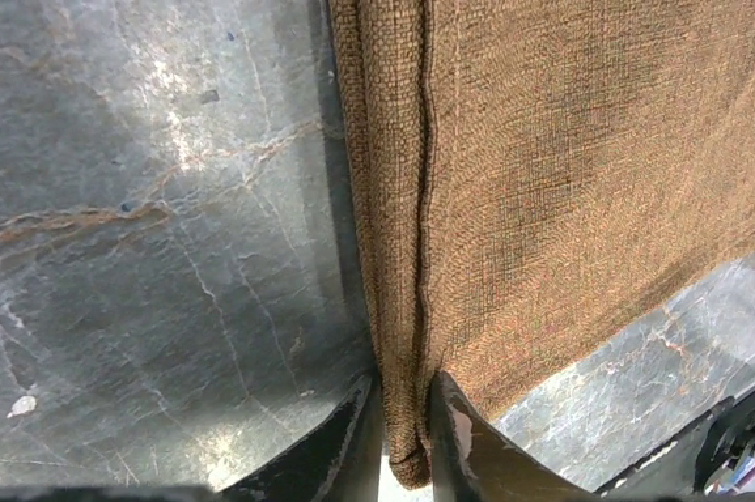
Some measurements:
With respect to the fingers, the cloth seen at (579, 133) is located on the right.
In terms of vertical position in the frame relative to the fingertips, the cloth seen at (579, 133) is further up.
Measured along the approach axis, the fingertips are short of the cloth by 5 cm.
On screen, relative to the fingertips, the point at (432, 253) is higher.
